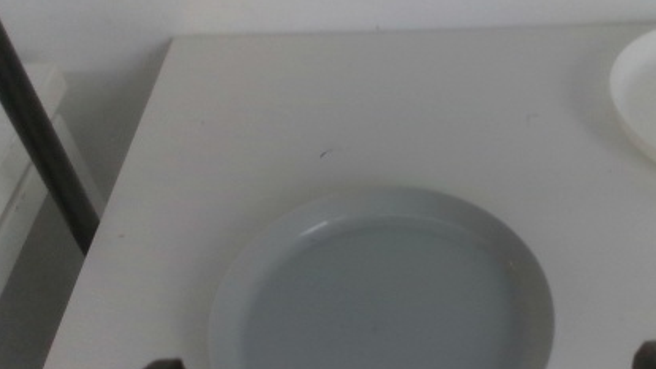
The range offset of the spot at pixel (203, 105) beyond the pale grey bowl at (382, 327) is 17.3 cm.
Between the spot at pixel (262, 246) and the spot at pixel (465, 72), the one lying at greater depth is the spot at pixel (465, 72).
The scene depth at the spot at pixel (541, 274) is 40.4 cm.
The image puts the spot at pixel (384, 0) at a depth of 60.0 cm.
Going straight from the pale grey bowl at (382, 327) to the spot at pixel (453, 197) covers 10.0 cm.
